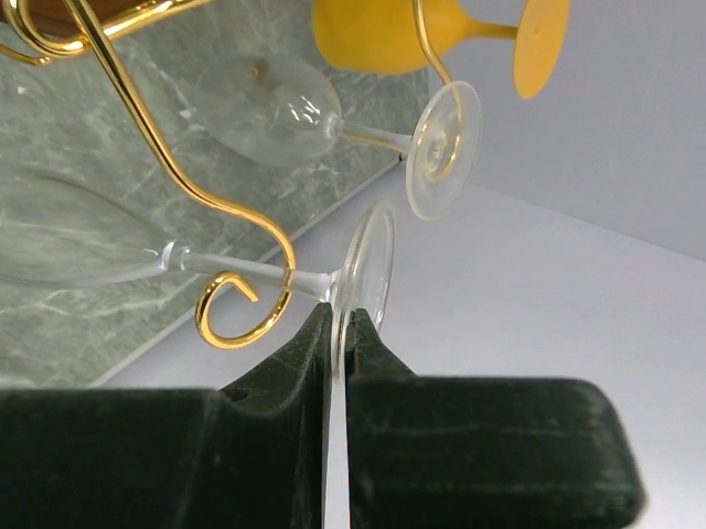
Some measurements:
pixel (418, 24) observed depth = 7in
camera-to-pixel (339, 237) distance = 24in
more distant of pixel (301, 78) / pixel (370, 166) = pixel (370, 166)
pixel (656, 159) observed depth = 20in
depth to pixel (618, 67) = 19in
point-to-point distance pixel (301, 78)–pixel (618, 67) = 16in
